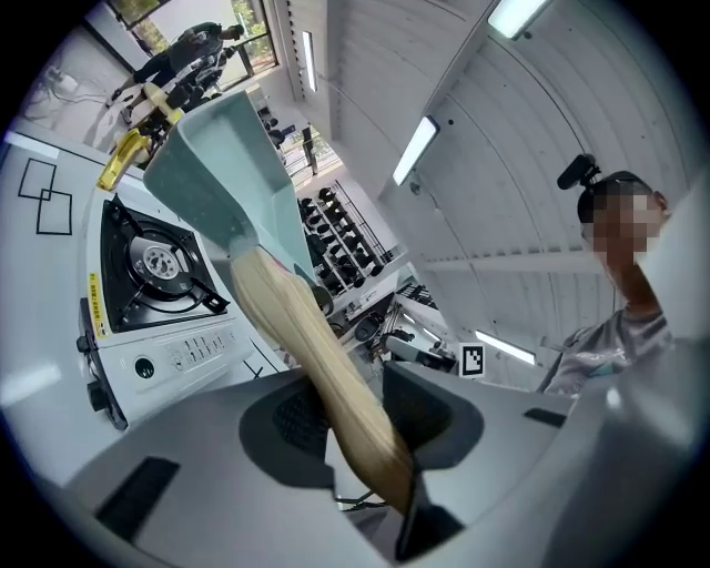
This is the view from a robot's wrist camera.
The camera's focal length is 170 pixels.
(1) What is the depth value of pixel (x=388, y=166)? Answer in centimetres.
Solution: about 265.6 centimetres
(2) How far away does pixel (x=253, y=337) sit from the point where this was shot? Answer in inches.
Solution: about 17.0 inches
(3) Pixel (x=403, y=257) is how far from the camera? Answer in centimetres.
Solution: about 375.1 centimetres
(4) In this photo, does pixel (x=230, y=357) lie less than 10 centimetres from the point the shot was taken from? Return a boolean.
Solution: false
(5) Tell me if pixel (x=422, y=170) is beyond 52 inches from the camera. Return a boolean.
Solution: true
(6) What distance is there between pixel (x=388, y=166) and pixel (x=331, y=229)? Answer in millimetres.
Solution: about 1571 millimetres
